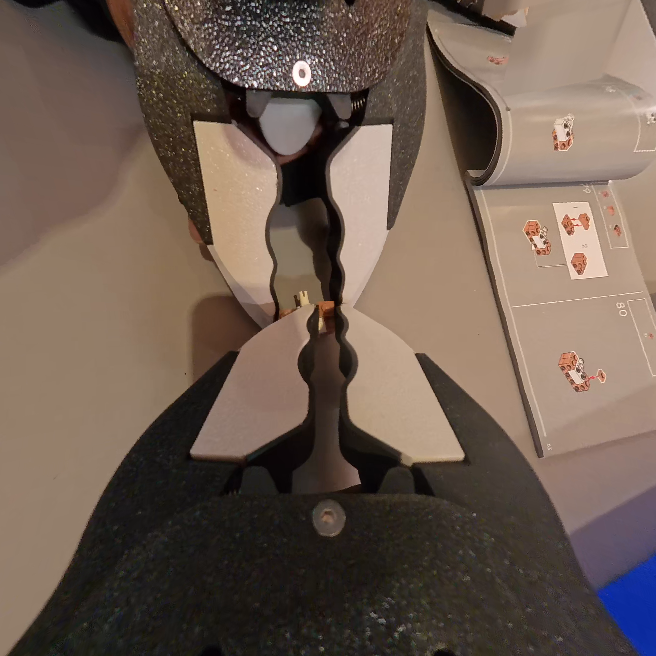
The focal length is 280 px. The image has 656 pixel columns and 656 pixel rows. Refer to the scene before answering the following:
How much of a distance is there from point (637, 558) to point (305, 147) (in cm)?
30.3

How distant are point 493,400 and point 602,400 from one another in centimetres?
7.9

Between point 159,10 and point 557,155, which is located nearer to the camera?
point 159,10

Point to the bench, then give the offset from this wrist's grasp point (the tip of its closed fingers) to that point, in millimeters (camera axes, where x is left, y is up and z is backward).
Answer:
(89, 319), offset (124, -5, 0)

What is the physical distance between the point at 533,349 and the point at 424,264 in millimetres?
90

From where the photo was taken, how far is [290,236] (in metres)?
0.17

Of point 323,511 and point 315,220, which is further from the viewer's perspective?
point 315,220

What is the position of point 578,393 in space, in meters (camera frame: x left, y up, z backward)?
(-0.164, -0.043, -0.180)

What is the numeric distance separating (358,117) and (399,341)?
0.287 ft

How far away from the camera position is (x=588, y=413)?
17.9 cm

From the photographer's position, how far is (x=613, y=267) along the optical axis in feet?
0.68

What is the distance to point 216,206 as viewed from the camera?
104mm

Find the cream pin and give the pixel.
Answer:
(302,297)

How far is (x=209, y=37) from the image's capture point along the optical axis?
7.8 cm

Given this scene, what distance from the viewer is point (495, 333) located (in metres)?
0.18

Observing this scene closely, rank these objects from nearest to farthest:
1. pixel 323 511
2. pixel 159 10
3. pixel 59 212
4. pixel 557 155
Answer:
pixel 323 511 → pixel 159 10 → pixel 59 212 → pixel 557 155

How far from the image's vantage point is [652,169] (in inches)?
9.28

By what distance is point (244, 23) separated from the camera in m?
0.08

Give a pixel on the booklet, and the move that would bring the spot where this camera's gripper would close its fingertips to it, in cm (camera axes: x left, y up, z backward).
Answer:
[568,319], offset (-16.6, -0.4, -4.6)

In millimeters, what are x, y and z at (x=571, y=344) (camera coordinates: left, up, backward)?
(-166, -11, -187)
